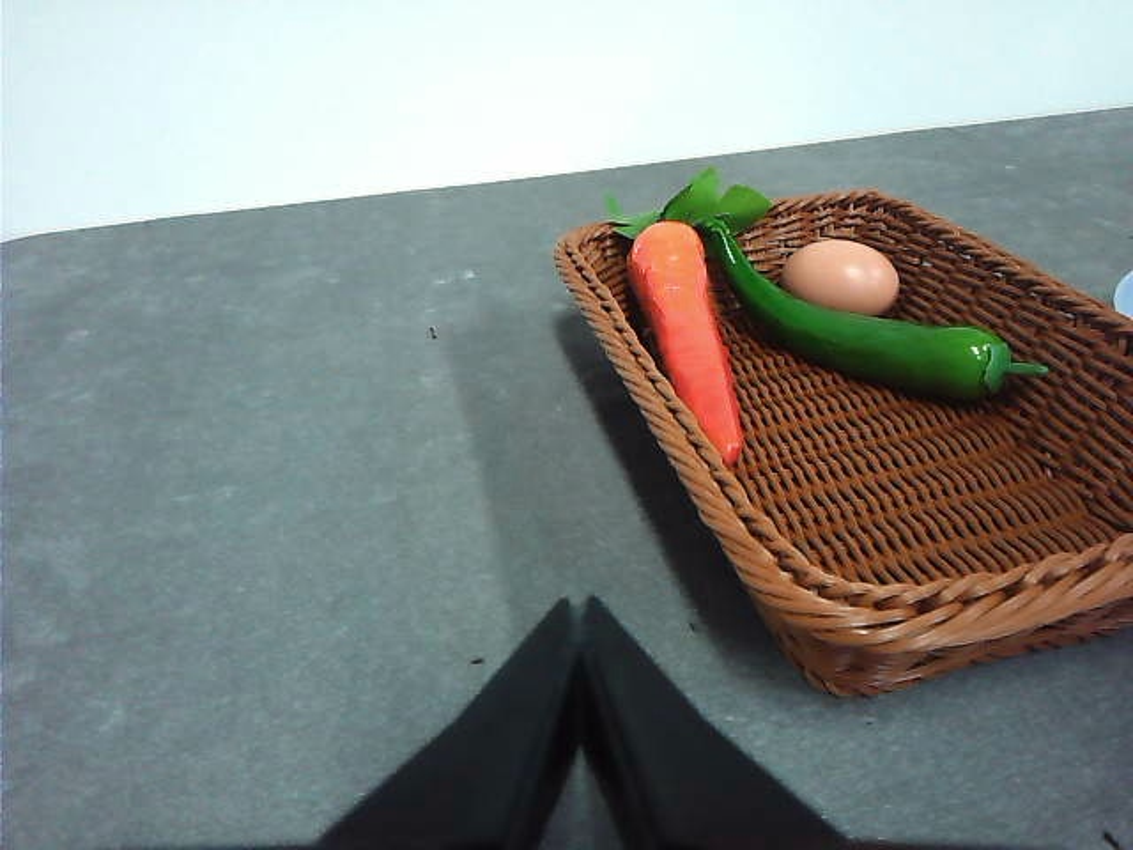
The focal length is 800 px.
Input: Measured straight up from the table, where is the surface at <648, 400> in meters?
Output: 0.064 m
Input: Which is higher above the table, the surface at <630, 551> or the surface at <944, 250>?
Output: the surface at <944, 250>
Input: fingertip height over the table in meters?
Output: 0.121 m
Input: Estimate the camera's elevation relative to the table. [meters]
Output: 0.215 m
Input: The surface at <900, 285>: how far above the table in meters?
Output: 0.033 m
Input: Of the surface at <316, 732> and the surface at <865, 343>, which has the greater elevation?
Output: the surface at <865, 343>
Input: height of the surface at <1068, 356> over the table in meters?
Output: 0.047 m
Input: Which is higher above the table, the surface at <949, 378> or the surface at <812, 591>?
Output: the surface at <812, 591>
